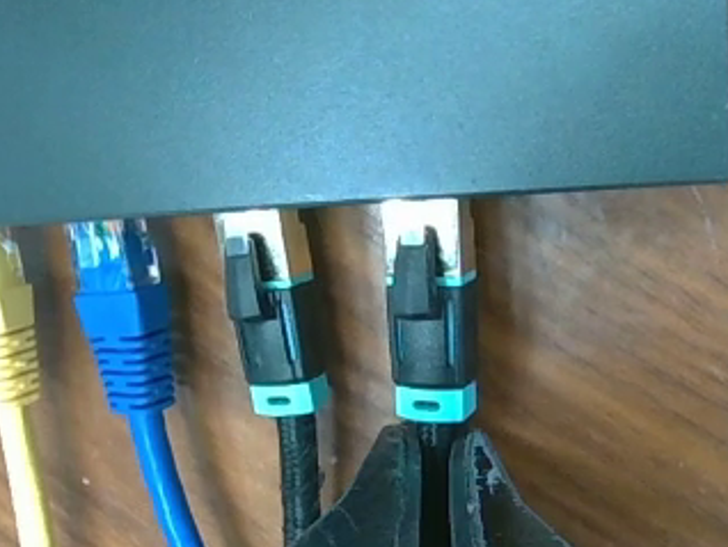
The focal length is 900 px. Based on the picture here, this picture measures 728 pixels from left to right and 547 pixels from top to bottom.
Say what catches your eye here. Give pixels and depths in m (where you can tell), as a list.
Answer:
- teal band (436, 403)
- blue plug (127, 312): 0.152 m

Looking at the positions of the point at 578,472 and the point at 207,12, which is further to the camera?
the point at 578,472

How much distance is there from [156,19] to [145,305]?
50 mm

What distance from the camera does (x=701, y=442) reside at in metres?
0.133

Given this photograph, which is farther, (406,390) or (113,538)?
(113,538)

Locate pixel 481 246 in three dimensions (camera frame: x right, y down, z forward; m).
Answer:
(0.019, -0.004, 0.142)

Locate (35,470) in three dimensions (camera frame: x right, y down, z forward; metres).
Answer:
(-0.062, 0.037, 0.174)

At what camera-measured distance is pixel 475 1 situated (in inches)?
4.24

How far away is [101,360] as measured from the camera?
0.513ft

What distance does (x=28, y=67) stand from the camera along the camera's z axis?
0.431 feet

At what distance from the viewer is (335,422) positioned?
0.159m

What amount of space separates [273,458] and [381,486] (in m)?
0.056

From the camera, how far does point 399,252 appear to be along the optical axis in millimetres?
125

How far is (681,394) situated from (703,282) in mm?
18

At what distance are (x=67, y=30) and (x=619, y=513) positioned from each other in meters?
0.108

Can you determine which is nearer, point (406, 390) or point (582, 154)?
point (582, 154)

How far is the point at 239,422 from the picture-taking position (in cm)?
16.7

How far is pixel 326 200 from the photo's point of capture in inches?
4.76
